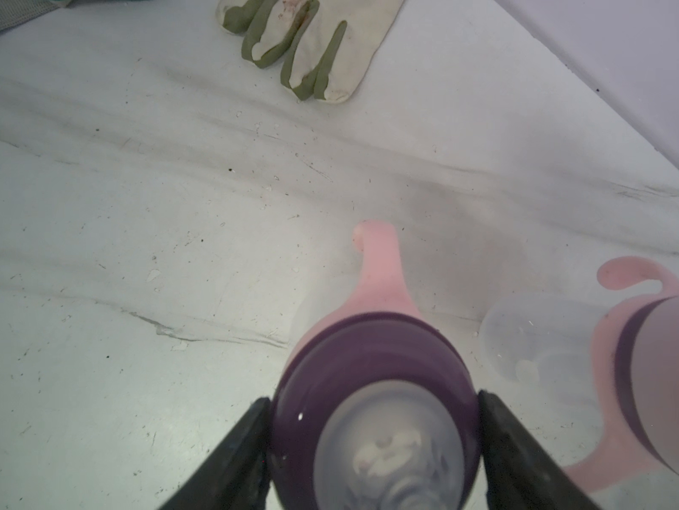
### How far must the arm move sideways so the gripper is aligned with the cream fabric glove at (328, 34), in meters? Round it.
left by 0.05

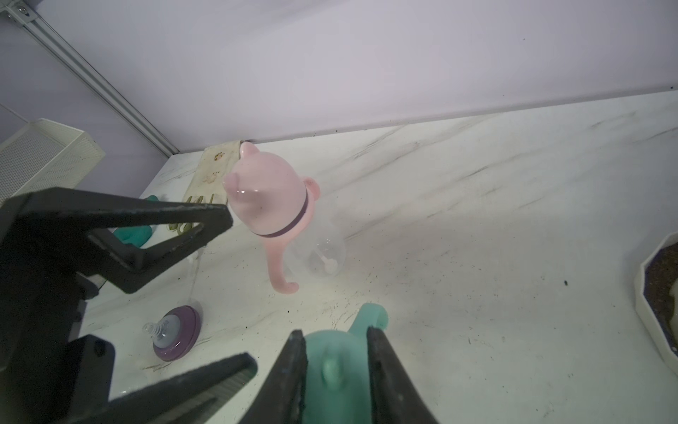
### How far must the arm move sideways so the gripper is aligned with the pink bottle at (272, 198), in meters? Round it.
left by 0.05

